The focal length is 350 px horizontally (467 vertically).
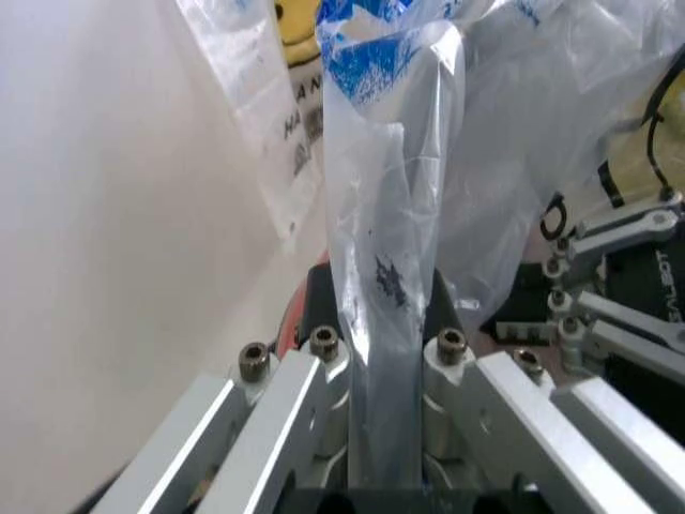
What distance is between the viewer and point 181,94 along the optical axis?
395 millimetres

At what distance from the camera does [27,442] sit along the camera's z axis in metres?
0.474

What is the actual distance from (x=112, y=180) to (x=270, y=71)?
204 mm

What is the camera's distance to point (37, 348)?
43.1cm

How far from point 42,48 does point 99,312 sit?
0.782 ft

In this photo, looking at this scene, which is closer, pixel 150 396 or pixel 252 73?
pixel 252 73

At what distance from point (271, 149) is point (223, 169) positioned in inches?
3.45

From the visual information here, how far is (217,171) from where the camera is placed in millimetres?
452

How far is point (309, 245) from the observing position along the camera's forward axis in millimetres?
577

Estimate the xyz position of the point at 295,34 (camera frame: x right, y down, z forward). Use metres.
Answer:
(-0.055, -0.200, 0.416)

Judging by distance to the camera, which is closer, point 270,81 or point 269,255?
point 270,81

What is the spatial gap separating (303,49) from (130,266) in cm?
30.1

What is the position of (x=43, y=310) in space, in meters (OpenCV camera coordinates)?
(-0.359, 0.047, 0.416)

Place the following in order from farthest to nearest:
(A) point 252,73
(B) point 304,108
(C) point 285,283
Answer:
(C) point 285,283 > (B) point 304,108 > (A) point 252,73

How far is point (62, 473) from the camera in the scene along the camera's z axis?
0.523 m

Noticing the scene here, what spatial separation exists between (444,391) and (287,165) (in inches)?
15.04

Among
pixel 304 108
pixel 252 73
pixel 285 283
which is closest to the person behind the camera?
pixel 252 73

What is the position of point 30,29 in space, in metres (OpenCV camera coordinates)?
(-0.282, -0.155, 0.315)

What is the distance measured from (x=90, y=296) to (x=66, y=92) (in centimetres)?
18.9

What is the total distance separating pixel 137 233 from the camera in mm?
434

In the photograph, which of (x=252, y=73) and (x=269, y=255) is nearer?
(x=252, y=73)

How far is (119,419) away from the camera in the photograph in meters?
0.533

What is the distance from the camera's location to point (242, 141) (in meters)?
0.378
